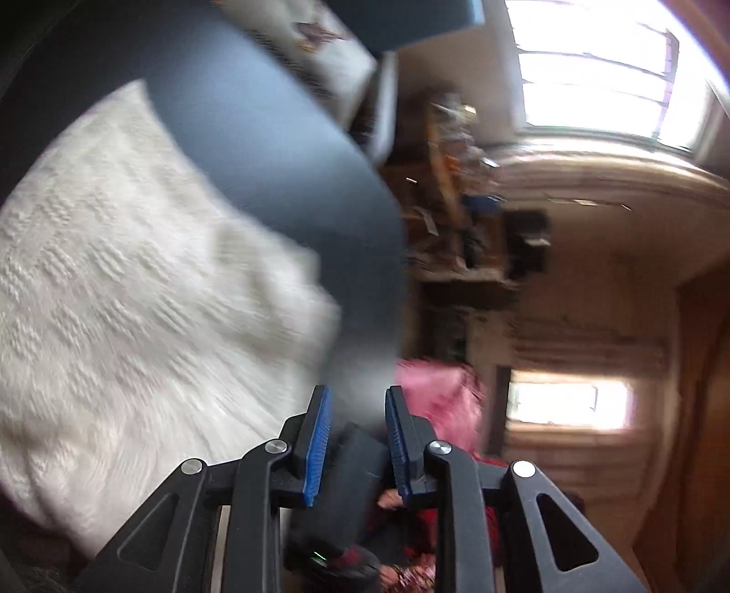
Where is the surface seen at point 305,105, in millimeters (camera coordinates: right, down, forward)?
(-83, -319, 336)

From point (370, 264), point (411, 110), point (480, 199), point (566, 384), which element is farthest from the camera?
point (566, 384)

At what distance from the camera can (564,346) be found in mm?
2303

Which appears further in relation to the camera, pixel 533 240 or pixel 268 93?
pixel 533 240

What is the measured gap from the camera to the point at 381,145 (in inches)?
23.60

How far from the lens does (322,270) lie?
15.54 inches

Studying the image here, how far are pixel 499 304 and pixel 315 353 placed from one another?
276.7 cm

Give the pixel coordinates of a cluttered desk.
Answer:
(465, 205)

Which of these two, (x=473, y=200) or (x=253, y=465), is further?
(x=473, y=200)

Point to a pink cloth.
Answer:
[438, 397]

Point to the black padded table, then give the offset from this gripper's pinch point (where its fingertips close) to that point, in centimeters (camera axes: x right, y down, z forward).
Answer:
[283, 160], offset (-9.8, -23.2, 18.2)

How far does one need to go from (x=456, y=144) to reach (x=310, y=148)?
3.157 feet

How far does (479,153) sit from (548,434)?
2.638 meters

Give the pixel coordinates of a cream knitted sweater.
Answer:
(137, 297)

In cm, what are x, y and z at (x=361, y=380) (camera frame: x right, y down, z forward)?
(0.2, 11.8, 50.4)

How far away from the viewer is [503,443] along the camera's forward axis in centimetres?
234.3

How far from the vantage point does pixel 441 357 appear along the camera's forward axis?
2.724m

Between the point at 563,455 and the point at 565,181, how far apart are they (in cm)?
254.0

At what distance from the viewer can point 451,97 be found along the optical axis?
3.067 feet

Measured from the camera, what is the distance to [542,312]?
8.107ft

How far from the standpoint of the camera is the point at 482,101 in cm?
99.3
